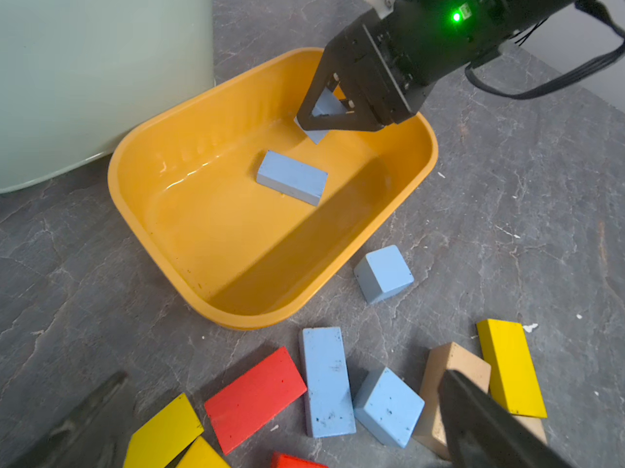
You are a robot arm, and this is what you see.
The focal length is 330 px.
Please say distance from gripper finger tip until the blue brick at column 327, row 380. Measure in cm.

14.1 centimeters

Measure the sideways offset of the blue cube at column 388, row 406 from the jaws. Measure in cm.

right by 6.3 centimeters

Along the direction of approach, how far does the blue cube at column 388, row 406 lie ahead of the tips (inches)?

2.4 inches

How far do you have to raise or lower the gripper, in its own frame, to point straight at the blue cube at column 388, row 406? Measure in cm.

down by 11.3 centimeters

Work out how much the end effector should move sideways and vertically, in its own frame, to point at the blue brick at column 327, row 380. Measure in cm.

right by 2.7 centimeters / down by 11.4 centimeters

